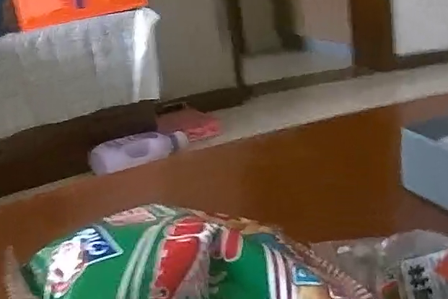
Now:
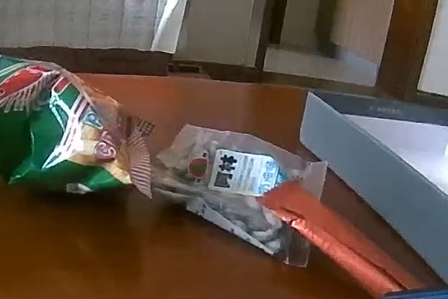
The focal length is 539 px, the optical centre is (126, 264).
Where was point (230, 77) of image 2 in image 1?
[220, 103]
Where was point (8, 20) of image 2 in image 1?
out of view
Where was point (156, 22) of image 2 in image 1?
[131, 71]
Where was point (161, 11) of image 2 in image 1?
[132, 58]
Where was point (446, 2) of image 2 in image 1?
out of view
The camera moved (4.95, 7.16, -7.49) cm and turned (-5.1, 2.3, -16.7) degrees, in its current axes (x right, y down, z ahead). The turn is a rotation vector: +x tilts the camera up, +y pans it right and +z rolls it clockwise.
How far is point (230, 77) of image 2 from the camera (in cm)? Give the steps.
Same point in image 1: (220, 103)
Lens distortion: too large to triangulate
Depth ≈ 225.1 cm
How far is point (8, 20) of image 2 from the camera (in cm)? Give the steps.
Same point in image 1: out of view, so can't triangulate
Depth ≈ 159.2 cm
